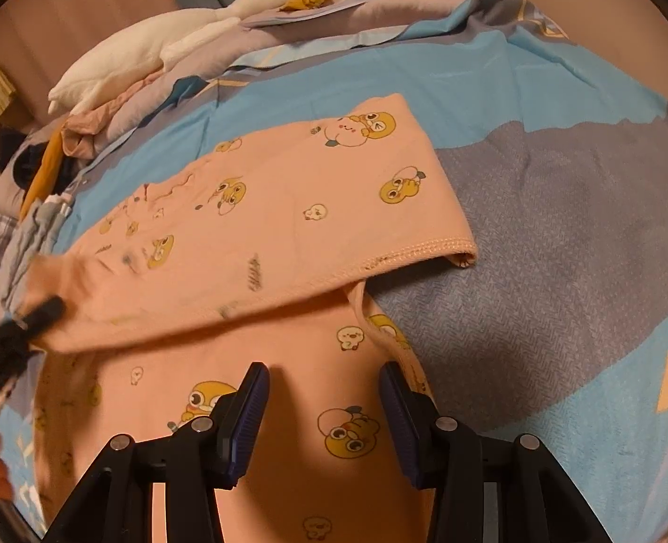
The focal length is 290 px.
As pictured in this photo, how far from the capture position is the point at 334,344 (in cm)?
12.6

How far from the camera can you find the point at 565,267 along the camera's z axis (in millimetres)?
113

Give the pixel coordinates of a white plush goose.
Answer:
[164, 43]

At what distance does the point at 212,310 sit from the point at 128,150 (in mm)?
424

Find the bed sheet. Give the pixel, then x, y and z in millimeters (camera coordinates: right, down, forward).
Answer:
(541,113), at (177, -140, 176)

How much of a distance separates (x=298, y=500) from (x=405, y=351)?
0.08 meters

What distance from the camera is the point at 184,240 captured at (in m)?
0.19

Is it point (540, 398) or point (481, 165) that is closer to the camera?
point (540, 398)

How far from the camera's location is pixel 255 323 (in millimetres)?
141

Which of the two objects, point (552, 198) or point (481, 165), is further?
point (481, 165)

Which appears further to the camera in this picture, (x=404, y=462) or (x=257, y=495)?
(x=257, y=495)

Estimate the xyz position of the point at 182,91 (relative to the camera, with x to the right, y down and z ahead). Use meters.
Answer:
(-0.270, -0.335, 0.404)

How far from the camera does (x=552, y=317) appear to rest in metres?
0.10

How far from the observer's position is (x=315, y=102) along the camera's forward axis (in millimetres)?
256

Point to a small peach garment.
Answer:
[281,217]

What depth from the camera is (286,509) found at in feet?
0.30

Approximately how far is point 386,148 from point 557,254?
0.369ft

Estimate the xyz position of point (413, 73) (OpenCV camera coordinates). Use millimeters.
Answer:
(84, -210, 248)

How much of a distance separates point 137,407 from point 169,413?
30 millimetres

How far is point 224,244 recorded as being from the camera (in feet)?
0.56
